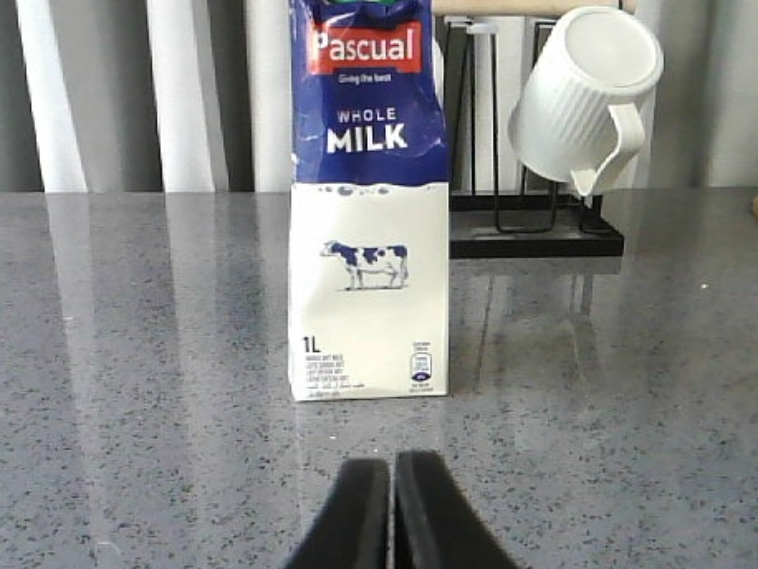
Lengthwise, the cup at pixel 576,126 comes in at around 5 inches.
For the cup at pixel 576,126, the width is 3 inches.
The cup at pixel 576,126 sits 21 inches from the camera.
